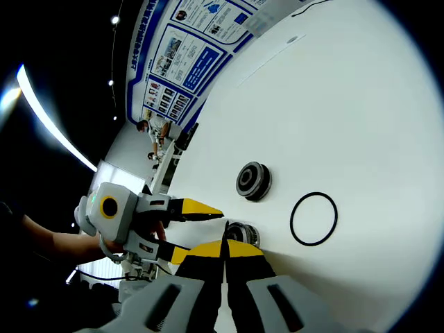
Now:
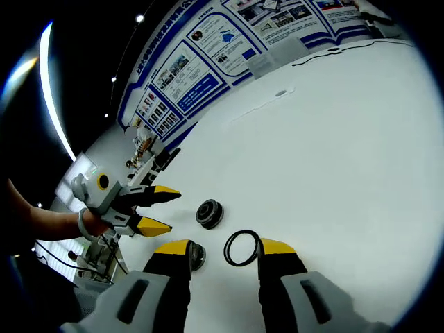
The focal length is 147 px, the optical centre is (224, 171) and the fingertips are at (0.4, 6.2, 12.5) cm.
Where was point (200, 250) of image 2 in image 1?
[252, 232]
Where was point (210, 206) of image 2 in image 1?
[253, 171]
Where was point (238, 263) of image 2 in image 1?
[309, 241]
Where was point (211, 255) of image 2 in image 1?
[267, 235]
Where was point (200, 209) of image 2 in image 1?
[241, 178]
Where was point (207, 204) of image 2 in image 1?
[248, 169]
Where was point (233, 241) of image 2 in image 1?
[296, 211]
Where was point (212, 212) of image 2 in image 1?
[257, 179]
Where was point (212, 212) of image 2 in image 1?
[258, 178]
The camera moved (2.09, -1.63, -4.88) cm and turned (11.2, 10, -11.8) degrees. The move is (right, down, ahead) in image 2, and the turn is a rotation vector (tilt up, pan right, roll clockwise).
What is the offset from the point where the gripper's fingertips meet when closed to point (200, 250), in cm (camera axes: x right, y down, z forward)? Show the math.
Same point in image 1: (252, 232)
Lens distortion: too large to triangulate
Estimated depth ≈ 17.1 cm
Right of the camera ≈ -3.1 cm
Down from the camera ≈ 10.4 cm
From the fingertips = (right, down, depth) - fingertips = (-3.1, 10.4, 17.1) - (0.4, 6.2, 12.5) = (-3.5, 4.2, 4.6) cm
Between the fingers? no
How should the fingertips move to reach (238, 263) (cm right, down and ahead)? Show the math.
Same point in image 1: (309, 241)
Lens distortion: too large to triangulate
Estimated depth ≈ 13.5 cm
Right of the camera ≈ 1.4 cm
Down from the camera ≈ 9.8 cm
From the fingertips = (right, down, depth) - fingertips = (1.4, 9.8, 13.5) - (0.4, 6.2, 12.5) = (1.0, 3.6, 1.0) cm
Between the fingers? no
